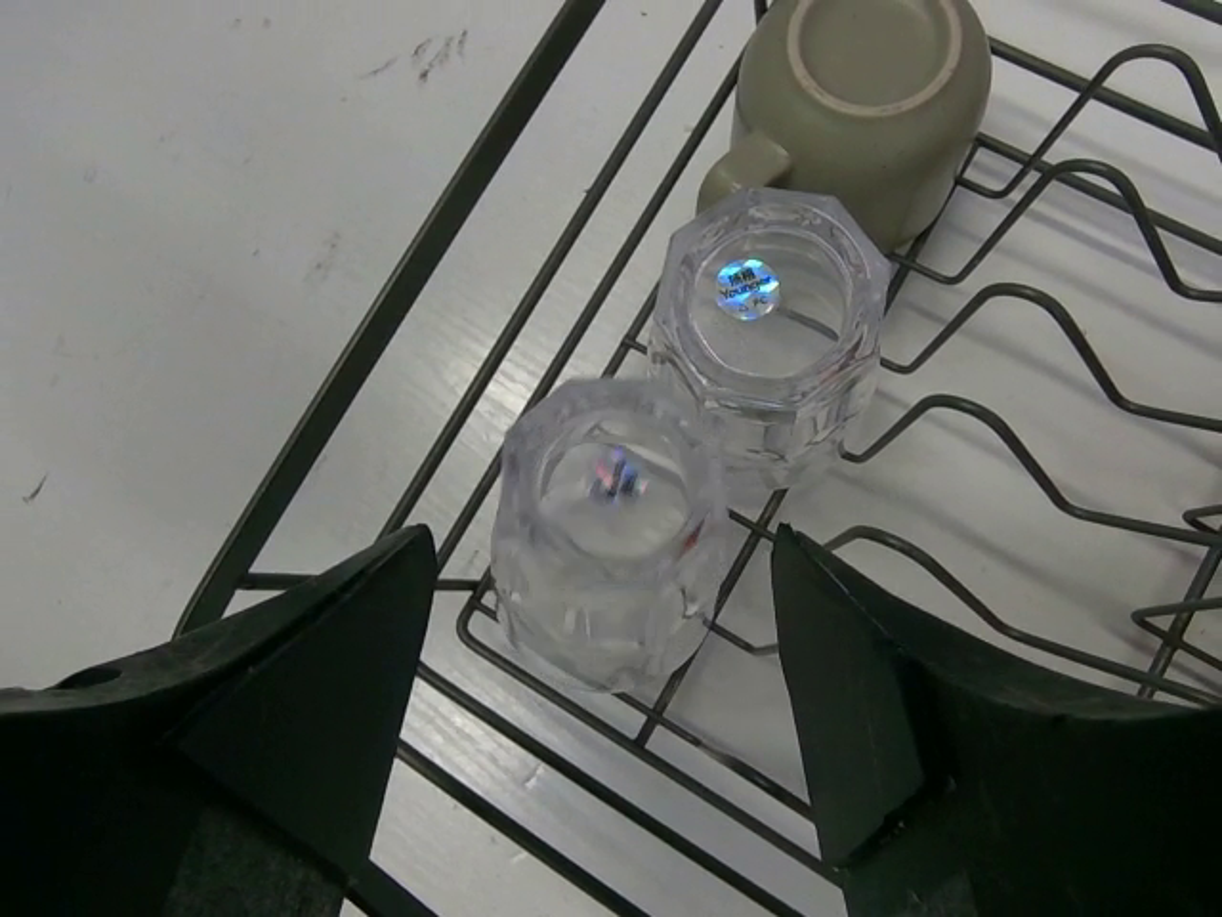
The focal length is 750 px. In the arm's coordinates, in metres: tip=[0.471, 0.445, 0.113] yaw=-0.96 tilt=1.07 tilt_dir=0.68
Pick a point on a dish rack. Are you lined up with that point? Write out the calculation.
Dish rack: at (1096, 180)
Where the gripper would land if lowered vertically: (601, 548)
Gap right in the image ≈ 0.148 m
Gap up in the image ≈ 0.124 m
Image right, in the arm's axes = (cos(yaw), sin(yaw)) = (cos(-0.96), sin(-0.96)) = (0.574, -0.819)
Image up, in the arm's axes = (-sin(yaw), cos(yaw)) = (0.819, 0.574)
Move = gap right × image right + gap up × image up = 0.148 × (0.574, -0.819) + 0.124 × (0.819, 0.574) = (0.187, -0.050) m
Goal = tip + move = (0.471, 0.445) + (0.187, -0.050) = (0.658, 0.395) m
Distance to move = √(0.187² + (-0.050)²) = 0.194 m
Lined up (within 0.02 m)? 0.194 ≥ 0.02, so no
